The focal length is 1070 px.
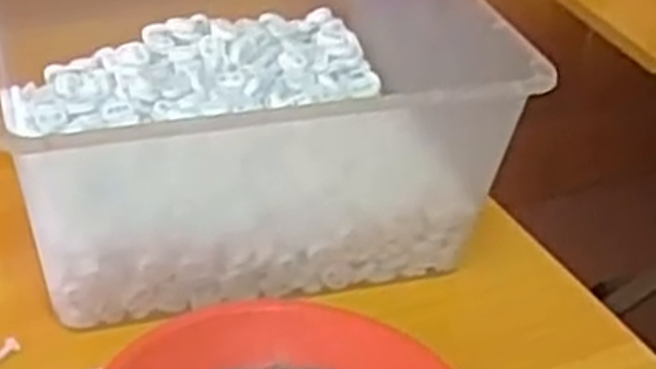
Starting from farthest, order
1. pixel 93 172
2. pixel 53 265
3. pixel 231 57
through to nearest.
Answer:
pixel 231 57
pixel 93 172
pixel 53 265

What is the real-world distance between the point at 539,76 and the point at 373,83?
7.53 inches

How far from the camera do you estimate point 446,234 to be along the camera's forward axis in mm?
639

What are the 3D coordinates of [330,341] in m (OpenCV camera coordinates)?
(0.001, 0.085, 0.580)

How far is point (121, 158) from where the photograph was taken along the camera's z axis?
645 mm

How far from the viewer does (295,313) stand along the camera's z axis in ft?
1.91

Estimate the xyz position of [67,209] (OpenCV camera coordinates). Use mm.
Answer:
(-148, 14, 601)

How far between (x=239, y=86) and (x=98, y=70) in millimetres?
102

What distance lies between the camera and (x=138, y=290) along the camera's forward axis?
58.4 centimetres

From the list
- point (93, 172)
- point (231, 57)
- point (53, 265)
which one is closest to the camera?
point (53, 265)

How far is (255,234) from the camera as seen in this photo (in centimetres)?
60.2

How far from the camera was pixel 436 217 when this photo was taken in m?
0.63

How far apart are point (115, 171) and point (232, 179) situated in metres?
0.07

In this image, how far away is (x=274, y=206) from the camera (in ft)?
2.04

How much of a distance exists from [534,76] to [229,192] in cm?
18.3

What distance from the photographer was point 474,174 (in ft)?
2.06

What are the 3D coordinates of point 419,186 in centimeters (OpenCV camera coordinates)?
(5.3, 0.1, 63.5)

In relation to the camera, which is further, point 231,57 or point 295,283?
point 231,57

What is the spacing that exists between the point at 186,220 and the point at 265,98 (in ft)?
0.47

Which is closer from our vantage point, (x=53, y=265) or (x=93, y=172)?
(x=53, y=265)

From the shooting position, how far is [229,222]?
0.61 m

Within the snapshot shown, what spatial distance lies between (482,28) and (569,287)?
0.534 feet
